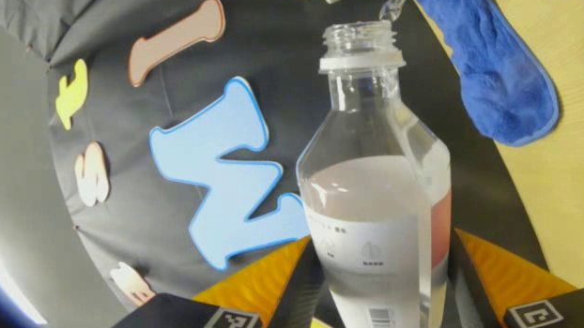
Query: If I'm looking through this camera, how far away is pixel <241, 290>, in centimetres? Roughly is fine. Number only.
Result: 10
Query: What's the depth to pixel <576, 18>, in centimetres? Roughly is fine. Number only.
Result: 12
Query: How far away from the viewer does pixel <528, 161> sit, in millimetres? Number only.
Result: 344
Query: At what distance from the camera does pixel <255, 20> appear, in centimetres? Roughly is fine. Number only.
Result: 57
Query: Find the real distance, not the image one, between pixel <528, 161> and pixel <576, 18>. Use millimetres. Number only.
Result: 288
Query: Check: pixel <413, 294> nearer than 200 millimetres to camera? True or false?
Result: True
